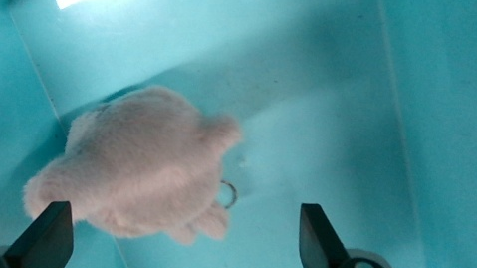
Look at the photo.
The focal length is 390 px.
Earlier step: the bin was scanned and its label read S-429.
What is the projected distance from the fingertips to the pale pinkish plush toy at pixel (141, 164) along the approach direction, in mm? 19 millimetres.
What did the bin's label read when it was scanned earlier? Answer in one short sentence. The bin's label read S-429.
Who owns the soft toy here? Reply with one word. Unknown
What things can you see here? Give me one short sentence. I can see a pale plush toy with a small metal ring beside it, a turquoise surface with raised sides, and two dark gripper fingers.
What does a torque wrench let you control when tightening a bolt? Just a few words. How much torque is applied
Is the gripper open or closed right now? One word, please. Open
